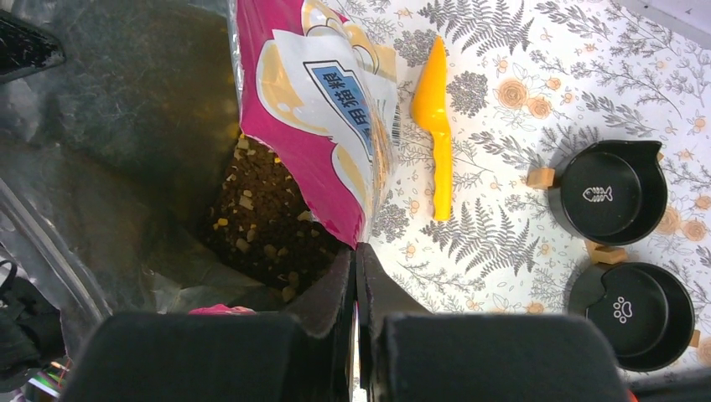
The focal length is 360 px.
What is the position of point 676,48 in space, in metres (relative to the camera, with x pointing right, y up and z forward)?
(0.430, 0.213, 0.486)

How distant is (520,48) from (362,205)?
46.5 centimetres

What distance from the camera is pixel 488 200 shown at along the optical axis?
48.5 centimetres

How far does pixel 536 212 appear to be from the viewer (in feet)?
1.584

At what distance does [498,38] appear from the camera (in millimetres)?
493

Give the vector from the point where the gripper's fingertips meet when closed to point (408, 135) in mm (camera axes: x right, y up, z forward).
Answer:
(68, 113, 342)

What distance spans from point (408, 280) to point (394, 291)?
40.4 centimetres

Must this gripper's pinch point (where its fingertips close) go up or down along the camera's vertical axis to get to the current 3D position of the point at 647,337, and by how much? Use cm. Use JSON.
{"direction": "down", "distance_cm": 14.8}

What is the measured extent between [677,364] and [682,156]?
0.903ft

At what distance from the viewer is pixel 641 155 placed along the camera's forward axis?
1.416ft

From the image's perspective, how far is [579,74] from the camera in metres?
0.488

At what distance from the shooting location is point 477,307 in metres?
0.480

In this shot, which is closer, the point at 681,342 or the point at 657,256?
the point at 681,342

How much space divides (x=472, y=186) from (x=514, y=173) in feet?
0.193

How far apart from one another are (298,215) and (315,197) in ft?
0.735

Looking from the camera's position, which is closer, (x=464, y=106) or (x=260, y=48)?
(x=260, y=48)

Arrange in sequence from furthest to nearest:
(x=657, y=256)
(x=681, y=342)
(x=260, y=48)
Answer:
(x=657, y=256) → (x=681, y=342) → (x=260, y=48)

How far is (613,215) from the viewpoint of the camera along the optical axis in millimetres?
456

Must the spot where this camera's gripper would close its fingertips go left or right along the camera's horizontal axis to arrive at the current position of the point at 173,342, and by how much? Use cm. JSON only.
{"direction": "left", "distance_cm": 1.6}

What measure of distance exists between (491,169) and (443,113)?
4.13 inches

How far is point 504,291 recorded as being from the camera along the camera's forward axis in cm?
48.0

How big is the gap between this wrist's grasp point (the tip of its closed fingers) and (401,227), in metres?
0.343

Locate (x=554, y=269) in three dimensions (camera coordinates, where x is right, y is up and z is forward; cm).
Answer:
(26.1, -8.5, 48.0)

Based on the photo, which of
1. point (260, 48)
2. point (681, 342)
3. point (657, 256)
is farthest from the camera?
point (657, 256)

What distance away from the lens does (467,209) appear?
0.485 meters

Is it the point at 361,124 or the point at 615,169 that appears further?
the point at 615,169

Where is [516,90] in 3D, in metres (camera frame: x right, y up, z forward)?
(0.214, 0.156, 0.490)
